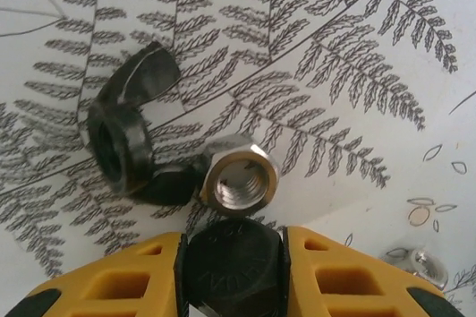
The span of the silver nut at x=242, y=177 from edge to edge is 2 centimetres.
The depth of the black hex-head screw at x=233, y=258 is 8 centimetres.
The direct distance between the silver nut at x=242, y=177 and the black hex-head screw at x=233, y=258 works out to 2 centimetres.
